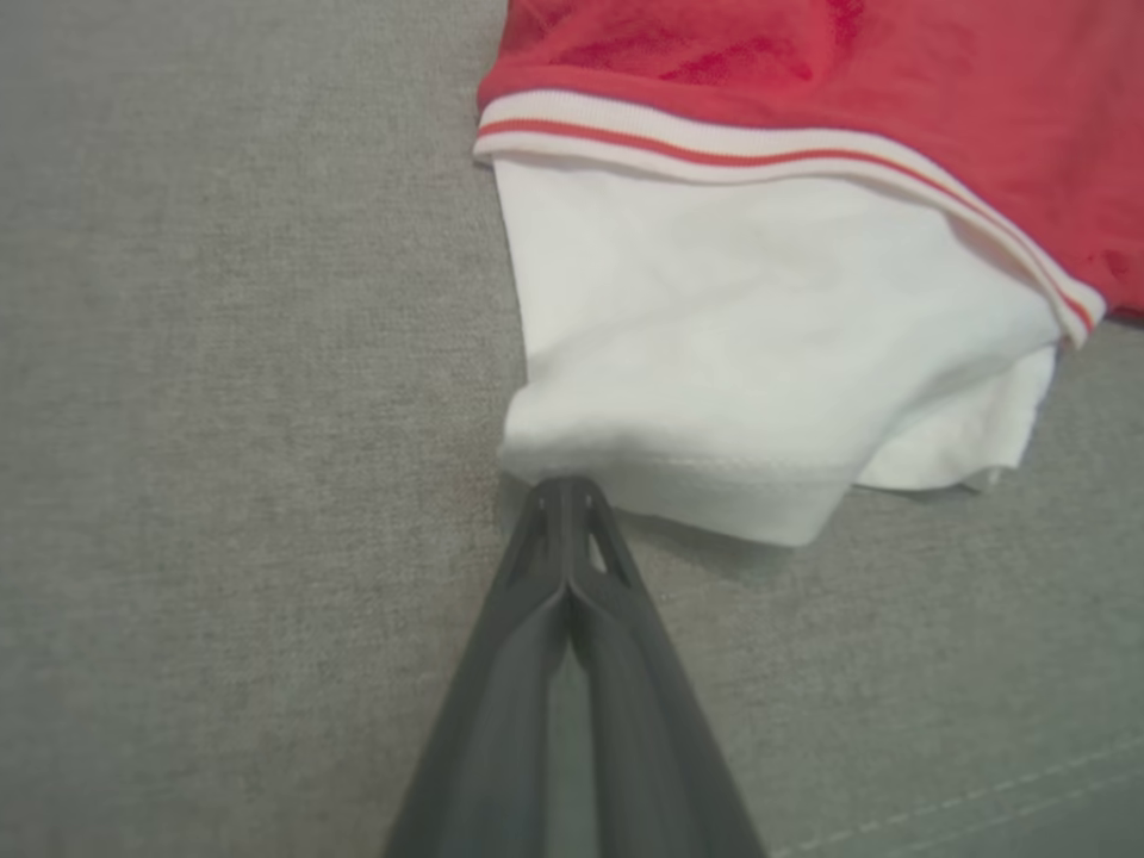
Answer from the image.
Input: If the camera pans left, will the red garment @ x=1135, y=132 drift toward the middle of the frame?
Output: no
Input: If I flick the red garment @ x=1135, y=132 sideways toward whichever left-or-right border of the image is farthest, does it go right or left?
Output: left
